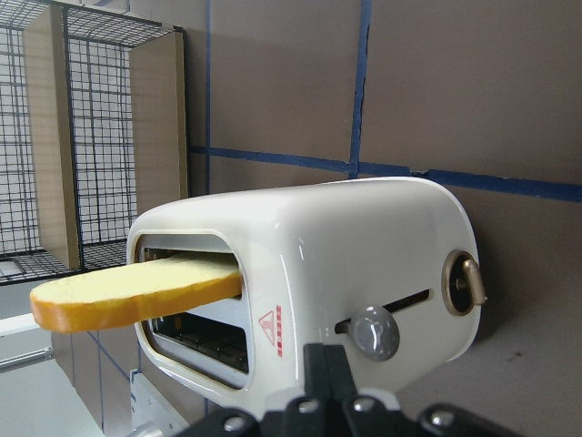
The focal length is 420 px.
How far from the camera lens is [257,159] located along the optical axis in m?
0.467

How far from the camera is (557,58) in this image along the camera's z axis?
0.802 ft

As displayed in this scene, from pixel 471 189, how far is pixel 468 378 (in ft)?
0.451

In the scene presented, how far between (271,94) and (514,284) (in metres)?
0.289

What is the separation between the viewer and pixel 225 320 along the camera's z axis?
0.798 ft

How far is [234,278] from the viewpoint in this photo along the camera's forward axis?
0.770 feet

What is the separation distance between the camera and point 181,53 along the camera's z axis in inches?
21.67

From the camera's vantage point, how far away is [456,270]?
25.6 cm

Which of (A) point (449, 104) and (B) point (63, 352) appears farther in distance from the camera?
(B) point (63, 352)

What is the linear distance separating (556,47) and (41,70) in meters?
0.525

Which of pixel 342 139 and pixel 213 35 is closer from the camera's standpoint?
pixel 342 139

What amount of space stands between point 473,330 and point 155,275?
0.204 metres

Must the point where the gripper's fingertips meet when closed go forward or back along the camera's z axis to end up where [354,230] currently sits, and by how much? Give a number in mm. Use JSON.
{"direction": "forward", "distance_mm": 55}

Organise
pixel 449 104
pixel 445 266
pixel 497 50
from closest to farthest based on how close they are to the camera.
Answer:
1. pixel 445 266
2. pixel 497 50
3. pixel 449 104

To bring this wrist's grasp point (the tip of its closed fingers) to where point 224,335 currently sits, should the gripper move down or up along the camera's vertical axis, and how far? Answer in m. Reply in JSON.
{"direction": "down", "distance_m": 0.023}

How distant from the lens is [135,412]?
817mm

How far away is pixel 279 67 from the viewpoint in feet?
1.389

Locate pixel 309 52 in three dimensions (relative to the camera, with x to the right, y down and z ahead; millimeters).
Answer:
(15, -154, 391)

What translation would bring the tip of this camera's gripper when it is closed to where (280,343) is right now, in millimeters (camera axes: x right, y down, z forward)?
(-18, 1, 39)

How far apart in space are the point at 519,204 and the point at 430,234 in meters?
0.069

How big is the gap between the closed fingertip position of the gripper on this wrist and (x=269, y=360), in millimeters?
55

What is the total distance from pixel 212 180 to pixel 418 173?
297 mm

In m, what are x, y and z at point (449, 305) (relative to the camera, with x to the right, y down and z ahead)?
(0.091, 0.050, 0.246)

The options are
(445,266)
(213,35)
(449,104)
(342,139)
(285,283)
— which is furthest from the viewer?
(213,35)

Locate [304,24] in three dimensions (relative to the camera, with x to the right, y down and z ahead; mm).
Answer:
(10, -180, 392)

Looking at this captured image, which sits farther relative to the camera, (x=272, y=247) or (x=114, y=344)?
(x=114, y=344)

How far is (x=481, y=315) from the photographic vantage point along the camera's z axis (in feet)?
0.970
